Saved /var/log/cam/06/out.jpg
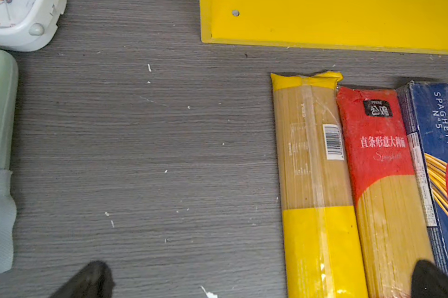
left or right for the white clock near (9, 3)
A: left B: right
A
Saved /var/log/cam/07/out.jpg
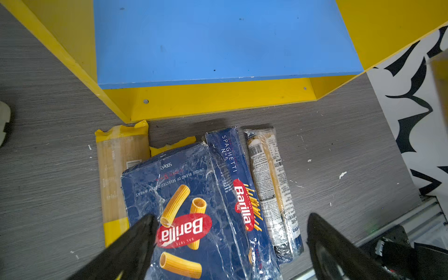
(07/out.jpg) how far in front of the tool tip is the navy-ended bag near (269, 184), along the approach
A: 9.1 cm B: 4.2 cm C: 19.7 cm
C
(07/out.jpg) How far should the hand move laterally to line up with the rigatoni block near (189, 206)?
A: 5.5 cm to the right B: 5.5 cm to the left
B
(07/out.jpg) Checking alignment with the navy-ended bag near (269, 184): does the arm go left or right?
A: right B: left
A
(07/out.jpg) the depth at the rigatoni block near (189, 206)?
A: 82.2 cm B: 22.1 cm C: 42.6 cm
B
